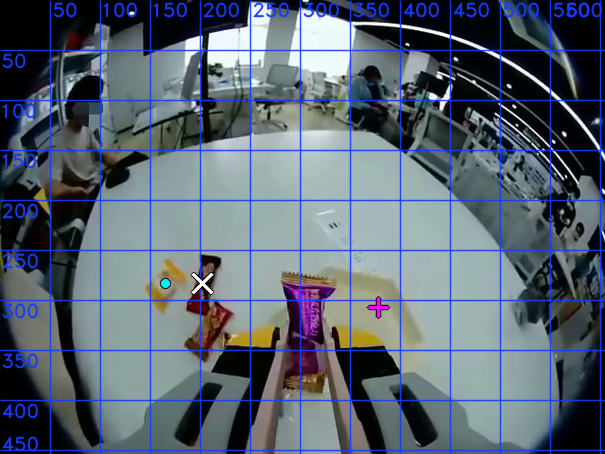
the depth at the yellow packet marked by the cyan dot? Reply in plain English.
I'd say 23.8cm.
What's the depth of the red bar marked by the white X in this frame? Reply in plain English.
Somewhere near 26.1cm.
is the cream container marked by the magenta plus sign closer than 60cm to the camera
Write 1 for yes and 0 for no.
1
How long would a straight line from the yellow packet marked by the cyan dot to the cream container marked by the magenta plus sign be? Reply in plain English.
About 33.0cm apart.
